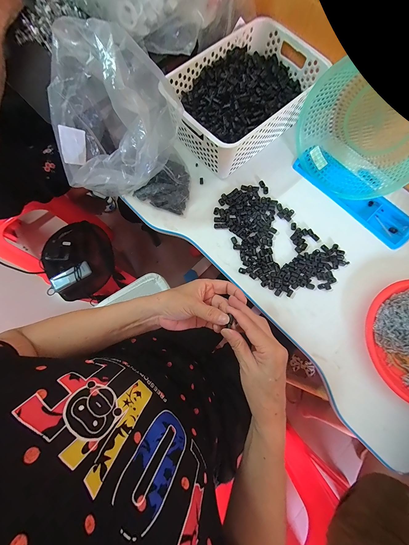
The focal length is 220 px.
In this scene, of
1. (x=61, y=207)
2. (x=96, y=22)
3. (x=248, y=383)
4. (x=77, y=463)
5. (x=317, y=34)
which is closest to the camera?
(x=77, y=463)

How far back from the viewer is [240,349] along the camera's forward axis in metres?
0.277

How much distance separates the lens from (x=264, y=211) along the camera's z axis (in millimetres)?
478

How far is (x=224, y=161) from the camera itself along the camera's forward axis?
447mm

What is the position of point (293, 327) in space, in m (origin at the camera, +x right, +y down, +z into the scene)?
(0.174, 0.107, 0.427)

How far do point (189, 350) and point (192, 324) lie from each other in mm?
150

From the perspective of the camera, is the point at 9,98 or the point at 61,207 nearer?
the point at 9,98

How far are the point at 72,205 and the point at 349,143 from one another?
1031mm

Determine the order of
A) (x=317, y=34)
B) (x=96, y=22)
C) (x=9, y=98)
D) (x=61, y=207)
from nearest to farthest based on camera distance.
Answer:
(x=96, y=22) < (x=317, y=34) < (x=9, y=98) < (x=61, y=207)

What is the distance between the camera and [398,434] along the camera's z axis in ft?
1.249

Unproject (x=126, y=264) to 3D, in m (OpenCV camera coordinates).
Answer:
(-0.398, -0.040, 1.112)

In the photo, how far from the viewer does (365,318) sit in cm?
41.5

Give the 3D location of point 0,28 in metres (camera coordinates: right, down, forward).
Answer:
(-0.418, -0.499, 0.444)

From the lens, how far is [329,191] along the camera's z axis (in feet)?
1.675

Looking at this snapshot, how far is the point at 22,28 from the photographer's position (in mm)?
464

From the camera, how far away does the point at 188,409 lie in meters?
0.335

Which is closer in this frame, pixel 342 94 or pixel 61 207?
pixel 342 94

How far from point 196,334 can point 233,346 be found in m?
0.209

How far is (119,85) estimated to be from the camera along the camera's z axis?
29.7 centimetres

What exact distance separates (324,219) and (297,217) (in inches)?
2.39

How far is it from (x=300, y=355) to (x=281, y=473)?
791 millimetres

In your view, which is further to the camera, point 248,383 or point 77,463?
point 248,383

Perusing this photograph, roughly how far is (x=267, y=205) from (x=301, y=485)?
2.691ft
